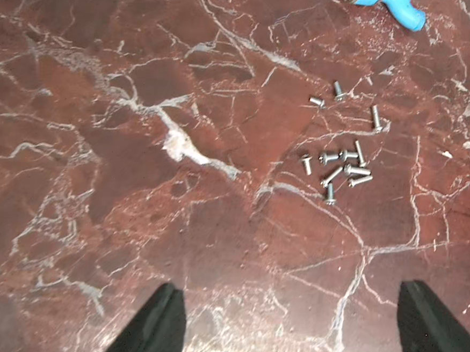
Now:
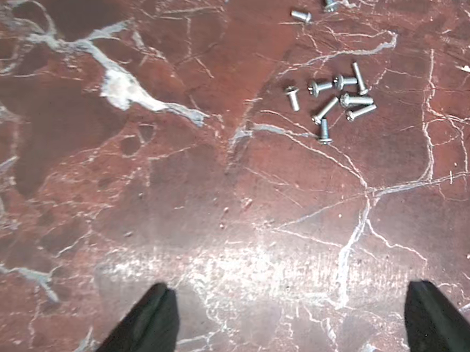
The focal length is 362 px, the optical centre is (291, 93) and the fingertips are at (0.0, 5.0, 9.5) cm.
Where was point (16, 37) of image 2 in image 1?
[109, 100]
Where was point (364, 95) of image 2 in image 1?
[363, 167]
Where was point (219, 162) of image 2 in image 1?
[245, 211]
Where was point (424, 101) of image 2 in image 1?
[411, 177]
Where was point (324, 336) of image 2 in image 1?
out of view
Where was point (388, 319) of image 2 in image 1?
out of view
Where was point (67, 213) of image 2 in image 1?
[123, 240]
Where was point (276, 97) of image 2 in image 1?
[293, 162]
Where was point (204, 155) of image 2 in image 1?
[234, 204]
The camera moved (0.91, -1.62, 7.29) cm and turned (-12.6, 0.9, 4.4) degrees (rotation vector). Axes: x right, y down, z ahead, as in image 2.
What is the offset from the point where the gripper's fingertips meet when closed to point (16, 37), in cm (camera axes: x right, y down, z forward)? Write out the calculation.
Match in image 1: (109, 100)
Lens distortion: small
With the camera's turn undone = (109, 100) rotated by (12.6, -0.9, -4.4) degrees = (97, 34)
Disparity in x = 97 - 16 = 81 px
Pixels from centre = 97 - 291 = -194 px
Depth = (focal length * move right - pixels from centre * move ahead) / disparity = (362 * 0.91 - (-194) * 7.29) / 81 = (329.42 - (-1414.26)) / 81 = 1743.68 / 81 = 21.5 cm
Right of the camera ~ -16.4 cm
Down from the camera ~ -3.1 cm
From the fingertips = (right, down, depth) - fingertips = (-16.4, -3.1, 21.5) - (0.0, 5.0, 9.5) = (-16.4, -8.1, 12.0) cm
If I closed now, would that point be between the fingertips? no
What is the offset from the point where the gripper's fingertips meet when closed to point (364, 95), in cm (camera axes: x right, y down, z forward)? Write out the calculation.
Match in image 1: (363, 167)
Lens distortion: small, but non-square pixels can throw off triangulation
Depth ~ 26.1 cm
Right of the camera = (x - centre x) * depth / focal length = (364 - 291) * 26.1 / 362 = 5.3 cm
Down from the camera = (y - centre y) * depth / focal length = (95 - 93) * 26.1 / 362 = 0.1 cm
From the fingertips = (right, down, depth) - fingertips = (5.3, 0.1, 26.1) - (0.0, 5.0, 9.5) = (5.3, -4.9, 16.6) cm
If I closed now, would that point be between the fingertips? no
